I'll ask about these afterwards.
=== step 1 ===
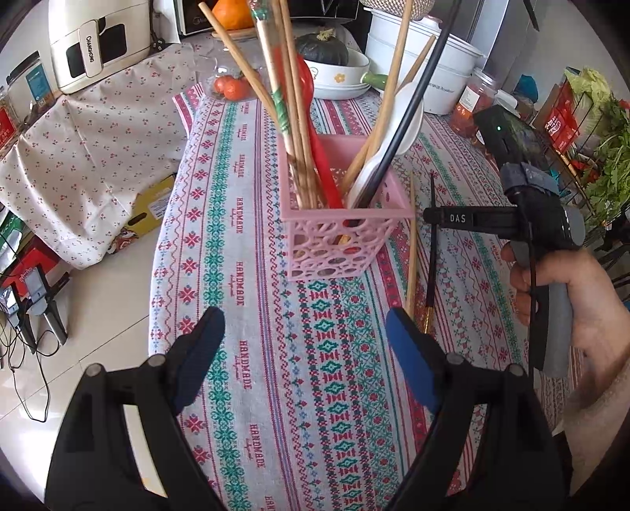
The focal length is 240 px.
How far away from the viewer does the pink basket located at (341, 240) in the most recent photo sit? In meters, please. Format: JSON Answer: {"result_m": 0.157}
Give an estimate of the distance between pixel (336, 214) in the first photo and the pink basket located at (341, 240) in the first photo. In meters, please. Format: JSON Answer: {"result_m": 0.035}
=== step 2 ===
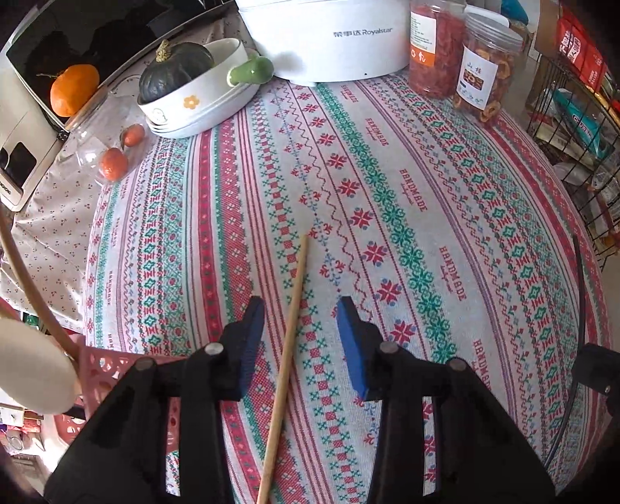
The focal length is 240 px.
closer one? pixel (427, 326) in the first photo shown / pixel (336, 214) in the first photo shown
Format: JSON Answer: {"result": "pixel (336, 214) in the first photo shown"}
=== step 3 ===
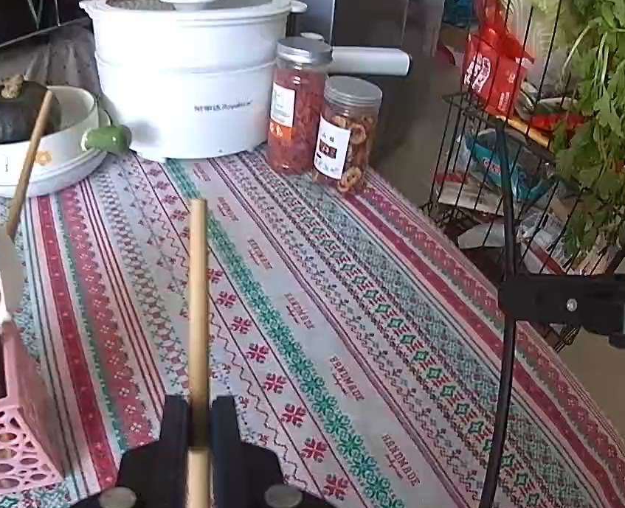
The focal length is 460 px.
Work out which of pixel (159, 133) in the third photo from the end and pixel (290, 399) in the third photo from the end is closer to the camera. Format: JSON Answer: {"result": "pixel (290, 399) in the third photo from the end"}
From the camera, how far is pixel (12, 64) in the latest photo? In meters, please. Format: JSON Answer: {"result_m": 0.524}
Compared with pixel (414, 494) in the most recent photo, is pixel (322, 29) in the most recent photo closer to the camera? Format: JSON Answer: {"result": false}
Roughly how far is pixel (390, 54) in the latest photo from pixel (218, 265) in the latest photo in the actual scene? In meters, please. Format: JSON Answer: {"result_m": 0.420}
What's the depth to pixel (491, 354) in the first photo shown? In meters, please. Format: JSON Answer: {"result_m": 0.178}
